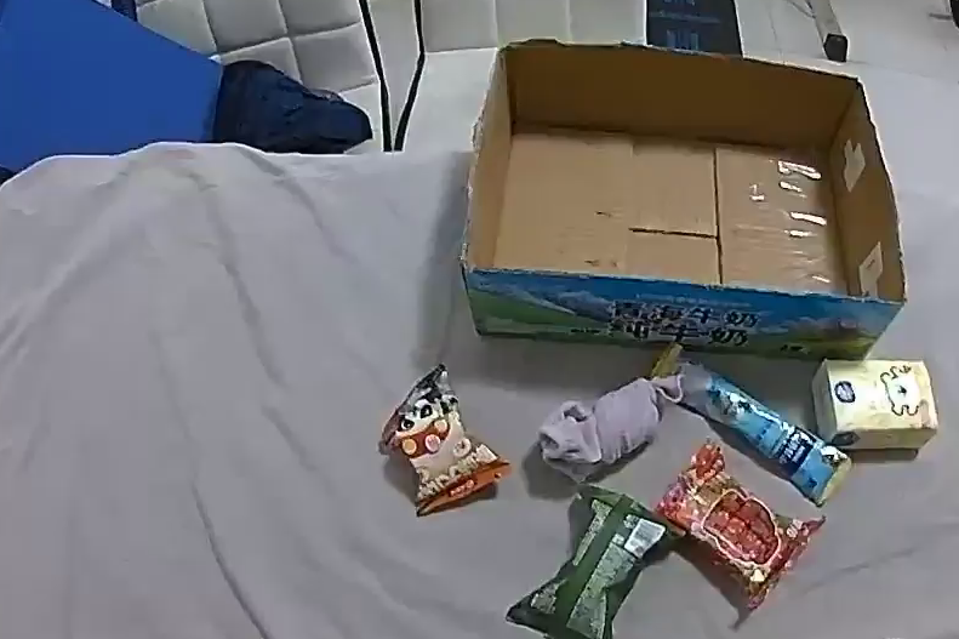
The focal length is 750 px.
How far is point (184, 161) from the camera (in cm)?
66.7
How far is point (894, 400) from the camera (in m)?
0.546
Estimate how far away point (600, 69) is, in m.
0.607
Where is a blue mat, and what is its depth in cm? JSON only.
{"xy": [64, 73], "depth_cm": 72.9}
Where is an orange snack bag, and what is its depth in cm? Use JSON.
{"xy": [443, 445], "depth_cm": 52.1}
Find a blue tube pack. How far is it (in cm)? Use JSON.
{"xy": [761, 433], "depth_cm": 55.3}
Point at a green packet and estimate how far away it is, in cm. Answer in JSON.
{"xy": [594, 576], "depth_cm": 49.6}
